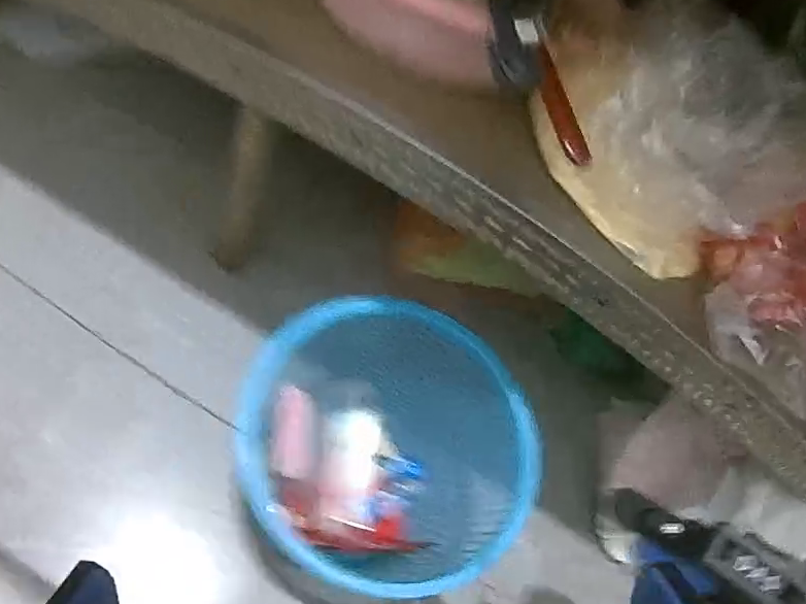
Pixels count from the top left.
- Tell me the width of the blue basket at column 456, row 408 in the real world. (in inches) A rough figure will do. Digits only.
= 10
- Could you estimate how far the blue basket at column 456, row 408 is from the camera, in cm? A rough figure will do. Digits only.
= 60
